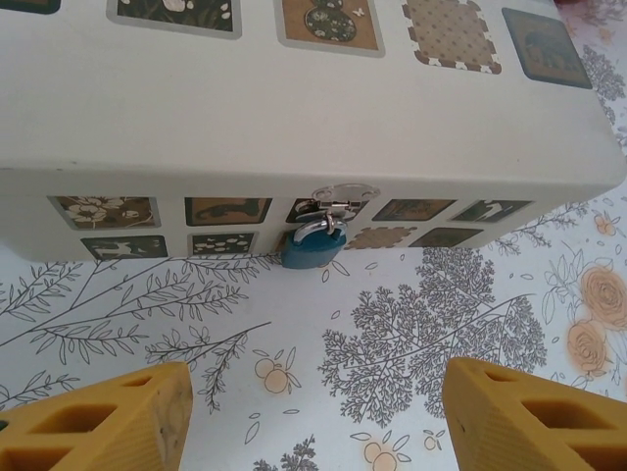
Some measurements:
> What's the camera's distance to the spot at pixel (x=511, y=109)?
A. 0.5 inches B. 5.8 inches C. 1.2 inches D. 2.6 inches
B.
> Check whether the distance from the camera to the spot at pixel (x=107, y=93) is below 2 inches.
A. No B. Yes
A.
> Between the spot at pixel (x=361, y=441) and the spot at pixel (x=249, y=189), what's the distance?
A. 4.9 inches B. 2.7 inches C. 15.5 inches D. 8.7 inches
A.
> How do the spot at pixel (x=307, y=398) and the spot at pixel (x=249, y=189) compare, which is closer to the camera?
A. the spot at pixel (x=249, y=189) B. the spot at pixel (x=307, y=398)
A.
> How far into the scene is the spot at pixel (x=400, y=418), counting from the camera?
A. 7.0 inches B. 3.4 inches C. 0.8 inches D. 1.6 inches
A.
